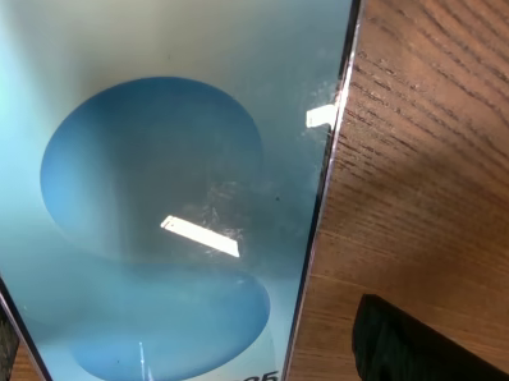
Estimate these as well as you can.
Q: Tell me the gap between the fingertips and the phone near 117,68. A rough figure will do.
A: 6 centimeters, roughly.
